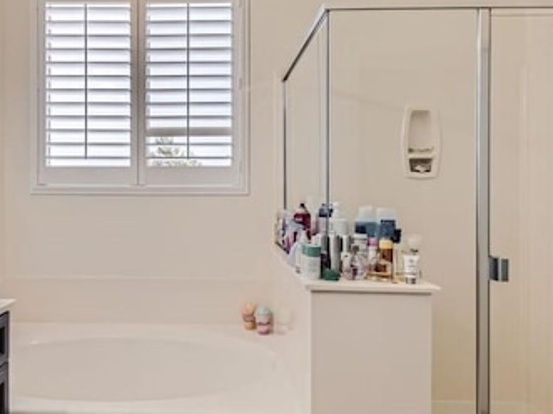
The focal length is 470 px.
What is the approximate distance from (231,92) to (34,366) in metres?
1.65

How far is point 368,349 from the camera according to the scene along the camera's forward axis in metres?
1.50

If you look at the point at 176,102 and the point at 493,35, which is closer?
the point at 493,35

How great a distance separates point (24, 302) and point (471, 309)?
6.99 feet

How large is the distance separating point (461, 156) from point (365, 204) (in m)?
0.54

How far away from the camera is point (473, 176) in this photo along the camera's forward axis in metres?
2.26

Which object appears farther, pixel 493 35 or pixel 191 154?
pixel 191 154

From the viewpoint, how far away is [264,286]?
2.47m

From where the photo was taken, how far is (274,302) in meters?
2.37

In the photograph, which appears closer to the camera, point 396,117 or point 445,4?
point 445,4

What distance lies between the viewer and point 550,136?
2308 millimetres

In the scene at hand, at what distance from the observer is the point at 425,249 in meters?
2.43

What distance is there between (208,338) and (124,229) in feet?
2.30

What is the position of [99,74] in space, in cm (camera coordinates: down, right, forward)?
(-70, -94, 233)

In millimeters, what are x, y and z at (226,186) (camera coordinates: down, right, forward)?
(-112, -276, 2440)

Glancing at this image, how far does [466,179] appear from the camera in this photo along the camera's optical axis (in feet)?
7.72

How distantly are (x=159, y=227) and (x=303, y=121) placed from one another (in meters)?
0.92

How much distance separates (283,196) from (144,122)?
0.82m

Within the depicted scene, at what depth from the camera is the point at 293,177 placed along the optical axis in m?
2.31

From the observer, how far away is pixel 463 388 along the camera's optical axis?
2.22m

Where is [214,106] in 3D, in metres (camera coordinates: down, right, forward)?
(-0.53, -0.33, 2.41)
